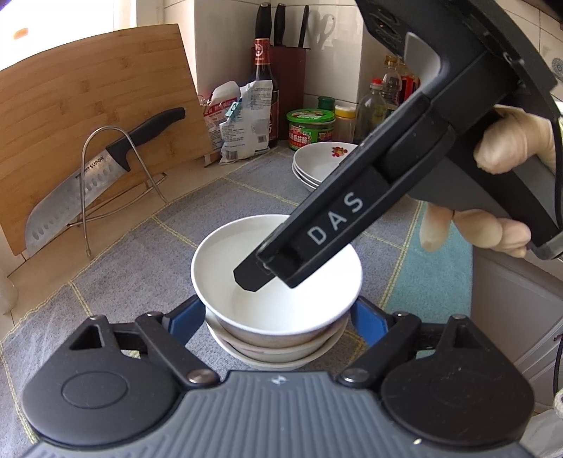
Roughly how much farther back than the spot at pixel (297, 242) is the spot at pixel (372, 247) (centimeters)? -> 23.0 cm
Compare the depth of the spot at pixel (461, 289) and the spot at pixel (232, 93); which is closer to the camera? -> the spot at pixel (461, 289)
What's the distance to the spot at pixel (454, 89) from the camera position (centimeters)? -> 6.1 cm
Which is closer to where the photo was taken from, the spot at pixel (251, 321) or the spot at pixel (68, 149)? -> the spot at pixel (251, 321)
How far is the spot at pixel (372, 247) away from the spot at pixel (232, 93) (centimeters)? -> 40.7 cm
